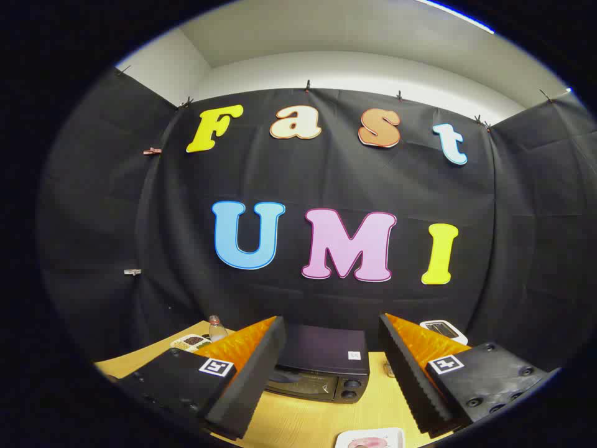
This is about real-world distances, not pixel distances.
1. How far is point 419,129 to point 217,149?
103.9 cm
2. Point 482,227 vs point 189,303, which is nearer the lens?
point 482,227
3. Give me the depth of point 217,149.
93.8 cm
4. What is the depth value of point 347,182?
80.6 cm
5. Is point 298,153 less than 35 cm away from where the picture was taken?
no
6. Give the 3D distance separating point 216,252 and point 482,227.
124.8 cm
